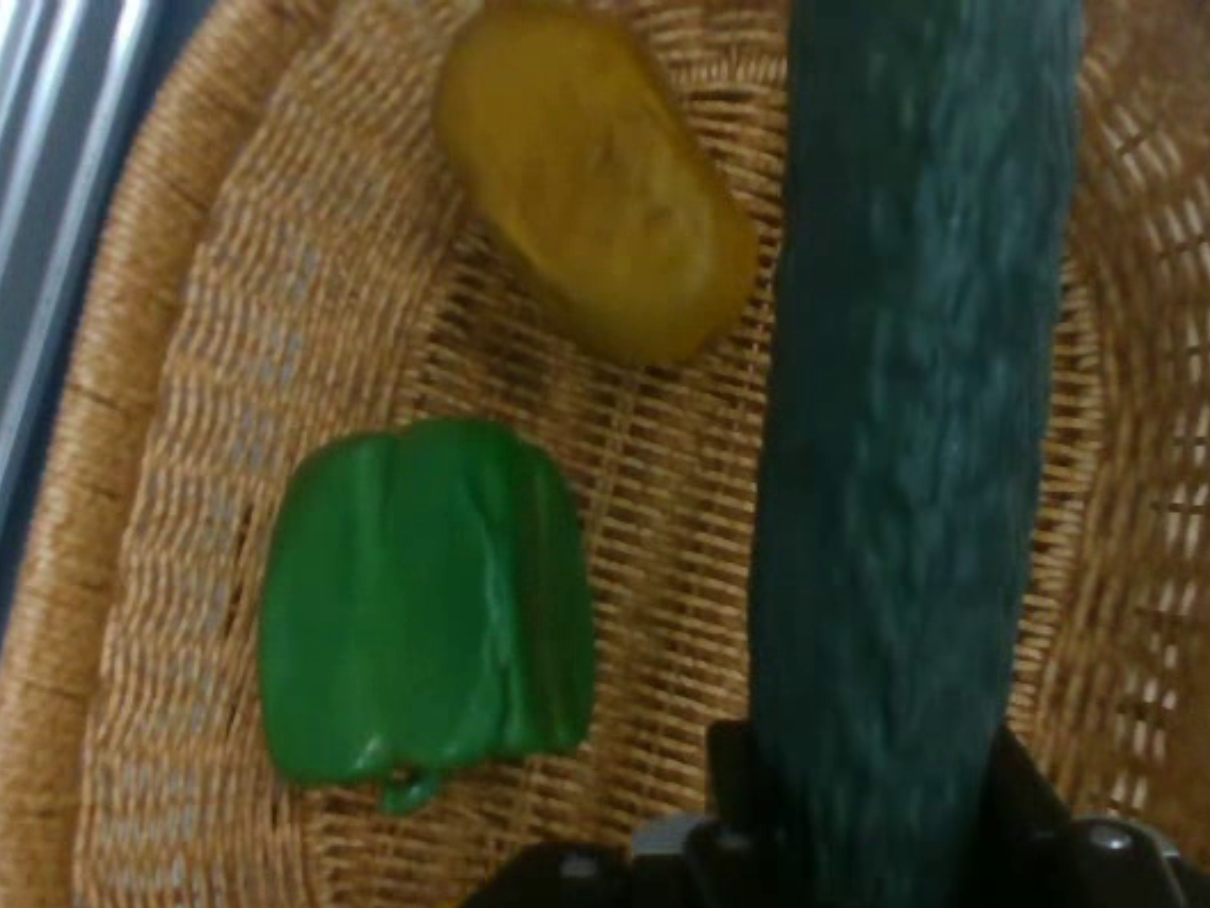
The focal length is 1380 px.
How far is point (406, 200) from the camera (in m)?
0.36
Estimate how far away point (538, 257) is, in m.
0.30
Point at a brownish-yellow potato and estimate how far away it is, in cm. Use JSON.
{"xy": [591, 181], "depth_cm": 29.4}
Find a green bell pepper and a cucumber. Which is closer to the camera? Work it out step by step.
Green bell pepper: pixel (428, 604), depth ≈ 28.9 cm
Cucumber: pixel (918, 458), depth ≈ 14.0 cm
Compare the depths: 14.0 < 28.9
Answer: cucumber
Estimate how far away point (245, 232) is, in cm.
34.0
